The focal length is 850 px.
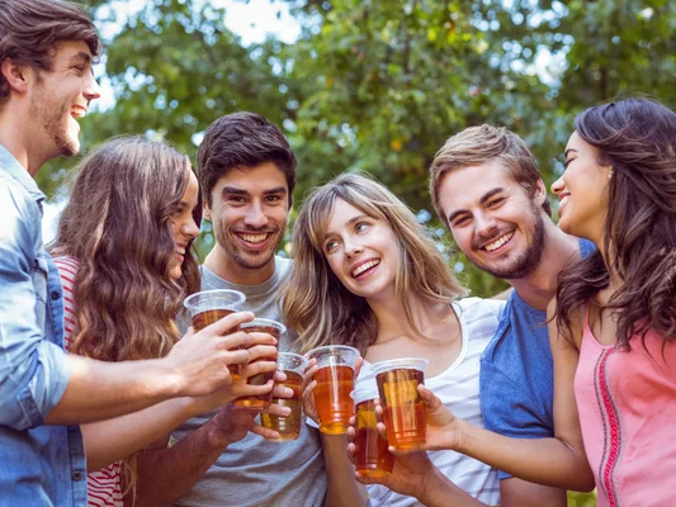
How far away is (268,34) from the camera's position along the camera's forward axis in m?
10.6

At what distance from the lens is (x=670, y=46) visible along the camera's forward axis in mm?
8754

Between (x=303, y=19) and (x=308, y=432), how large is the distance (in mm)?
6992

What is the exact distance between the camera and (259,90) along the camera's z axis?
1017cm

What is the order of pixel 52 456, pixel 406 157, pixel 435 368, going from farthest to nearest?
pixel 406 157 → pixel 435 368 → pixel 52 456

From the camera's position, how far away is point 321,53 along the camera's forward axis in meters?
8.17

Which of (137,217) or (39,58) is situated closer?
(39,58)

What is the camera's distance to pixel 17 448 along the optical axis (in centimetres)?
240

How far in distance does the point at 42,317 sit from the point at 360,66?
19.7ft

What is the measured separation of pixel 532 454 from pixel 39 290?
193 cm

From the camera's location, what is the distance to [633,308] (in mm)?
2907

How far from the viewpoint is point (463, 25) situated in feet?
27.7

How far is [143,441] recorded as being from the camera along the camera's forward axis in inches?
113

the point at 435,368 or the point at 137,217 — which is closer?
the point at 137,217

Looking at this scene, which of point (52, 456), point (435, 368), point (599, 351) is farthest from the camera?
point (435, 368)

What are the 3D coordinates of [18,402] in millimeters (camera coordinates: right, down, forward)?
(-854, 398, 2281)

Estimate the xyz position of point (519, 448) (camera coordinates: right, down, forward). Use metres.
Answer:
(0.71, 0.76, 3.30)

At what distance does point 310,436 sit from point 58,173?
24.7 feet

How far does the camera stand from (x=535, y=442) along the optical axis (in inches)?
132

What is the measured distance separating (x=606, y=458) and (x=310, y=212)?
2.04m

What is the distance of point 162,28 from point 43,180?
262cm

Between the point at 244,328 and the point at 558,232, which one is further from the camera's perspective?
the point at 558,232

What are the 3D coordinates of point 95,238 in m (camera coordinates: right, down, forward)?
(-0.91, -0.06, 3.22)
